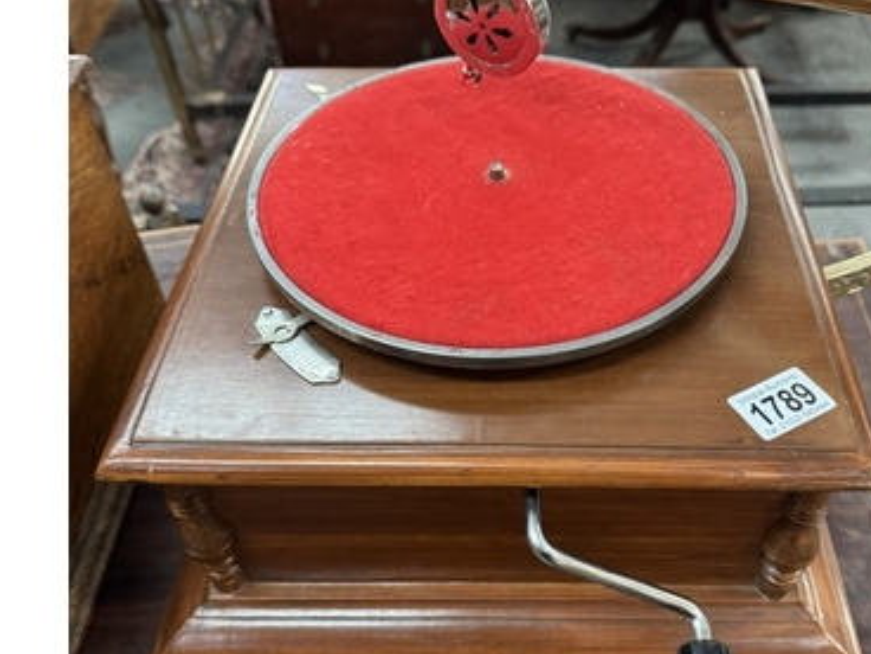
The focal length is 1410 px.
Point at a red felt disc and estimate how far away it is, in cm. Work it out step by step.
Pixel: (495, 212)
Opposite edges: (249, 216), (742, 207)
Apparent size = √((742 − 249)² + (216 − 207)²) = 493 px
Physical size ≈ 25.4 cm
Depth = focal length × physical size ÷ apparent size = 1410 × 25.4 ÷ 493 = 72.6 cm
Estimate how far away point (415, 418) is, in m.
0.65
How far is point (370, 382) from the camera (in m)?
0.67
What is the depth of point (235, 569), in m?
0.73
